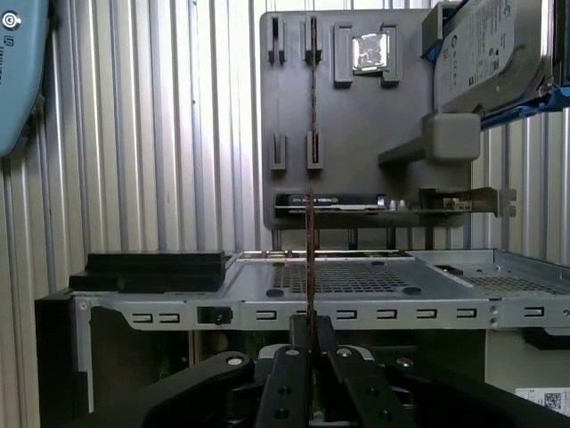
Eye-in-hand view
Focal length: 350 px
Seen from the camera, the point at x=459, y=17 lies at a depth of 29.3 cm.
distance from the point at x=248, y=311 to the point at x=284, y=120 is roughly 21.5 cm
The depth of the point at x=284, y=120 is 34.9 cm.
